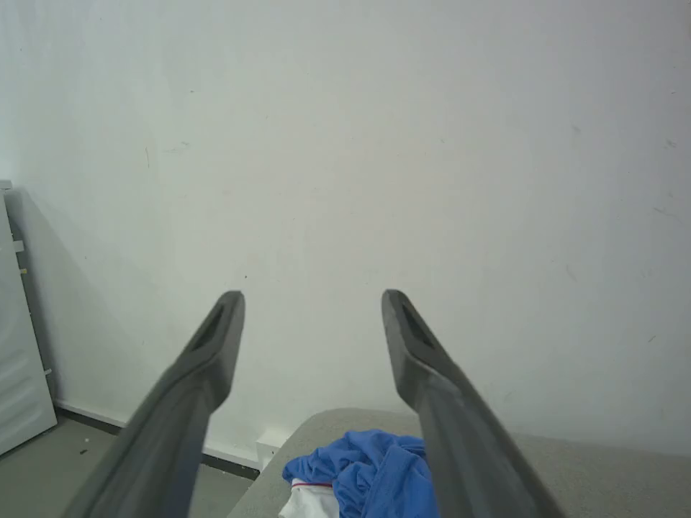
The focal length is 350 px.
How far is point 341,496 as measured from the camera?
0.365 metres

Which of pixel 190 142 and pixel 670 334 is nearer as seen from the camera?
pixel 670 334

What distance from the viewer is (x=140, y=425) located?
0.061m

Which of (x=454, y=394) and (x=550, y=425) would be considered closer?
(x=454, y=394)

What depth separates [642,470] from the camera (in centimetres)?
43.7

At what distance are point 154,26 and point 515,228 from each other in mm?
869

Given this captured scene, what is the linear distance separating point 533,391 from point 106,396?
1239mm

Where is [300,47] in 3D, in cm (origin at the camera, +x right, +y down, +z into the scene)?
(-8.5, -39.9, 65.3)

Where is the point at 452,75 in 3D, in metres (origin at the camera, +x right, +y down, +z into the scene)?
(0.173, -0.298, 0.579)

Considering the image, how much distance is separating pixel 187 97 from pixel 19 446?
130.2 cm

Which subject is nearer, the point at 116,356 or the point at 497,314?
the point at 497,314

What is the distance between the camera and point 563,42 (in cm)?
51.8

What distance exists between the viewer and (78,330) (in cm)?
111.2

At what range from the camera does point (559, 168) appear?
0.555m

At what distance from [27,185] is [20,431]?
817 millimetres

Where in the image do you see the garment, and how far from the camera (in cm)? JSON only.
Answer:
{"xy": [364, 474], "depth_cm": 34.7}

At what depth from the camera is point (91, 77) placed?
85.5 cm

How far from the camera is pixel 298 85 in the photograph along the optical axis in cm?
67.1
